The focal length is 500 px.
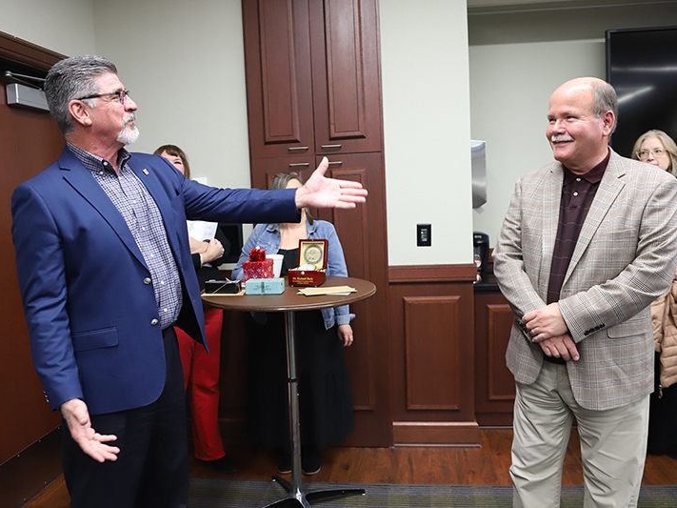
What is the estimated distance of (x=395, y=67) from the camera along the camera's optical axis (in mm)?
2673

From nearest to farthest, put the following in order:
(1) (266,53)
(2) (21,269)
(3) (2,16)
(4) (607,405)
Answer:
1. (2) (21,269)
2. (4) (607,405)
3. (3) (2,16)
4. (1) (266,53)

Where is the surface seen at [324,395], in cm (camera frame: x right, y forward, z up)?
(-7, 254, -71)

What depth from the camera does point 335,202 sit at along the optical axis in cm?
145

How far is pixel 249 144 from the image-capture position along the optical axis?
282cm

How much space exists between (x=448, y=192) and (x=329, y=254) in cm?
74

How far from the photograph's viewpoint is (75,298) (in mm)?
1323

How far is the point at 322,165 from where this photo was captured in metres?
1.51

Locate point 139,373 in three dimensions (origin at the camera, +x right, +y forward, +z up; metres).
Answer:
(-0.54, 1.37, -0.32)

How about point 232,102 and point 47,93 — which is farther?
point 232,102

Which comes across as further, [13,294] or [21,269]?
[13,294]

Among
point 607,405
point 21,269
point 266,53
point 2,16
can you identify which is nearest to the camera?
point 21,269

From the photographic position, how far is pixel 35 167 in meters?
2.56

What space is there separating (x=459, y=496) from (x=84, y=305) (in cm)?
183

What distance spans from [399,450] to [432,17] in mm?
2328

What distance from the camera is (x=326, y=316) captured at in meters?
2.48

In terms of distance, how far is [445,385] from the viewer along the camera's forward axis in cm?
279

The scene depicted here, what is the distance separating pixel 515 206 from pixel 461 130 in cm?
100

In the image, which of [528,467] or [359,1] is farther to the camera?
[359,1]

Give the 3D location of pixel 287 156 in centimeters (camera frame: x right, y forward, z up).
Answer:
(-28, 279, 54)

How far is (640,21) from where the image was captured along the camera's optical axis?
3132mm

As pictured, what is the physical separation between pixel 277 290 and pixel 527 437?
3.50ft

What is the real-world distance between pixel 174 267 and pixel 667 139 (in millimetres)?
2402
